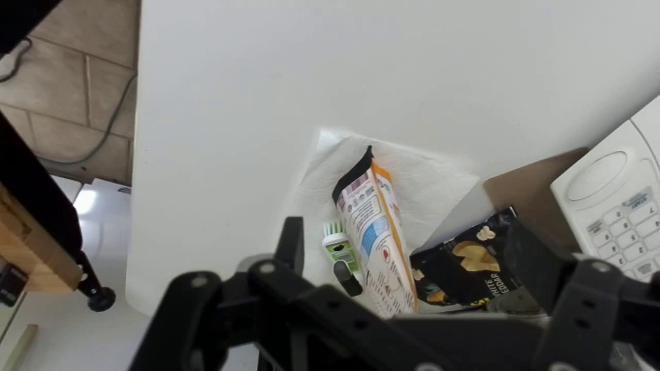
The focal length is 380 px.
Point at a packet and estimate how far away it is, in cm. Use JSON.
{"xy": [461, 274], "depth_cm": 49.1}
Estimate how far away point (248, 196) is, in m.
0.44
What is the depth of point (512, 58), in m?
0.31
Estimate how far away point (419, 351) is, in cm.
7.4
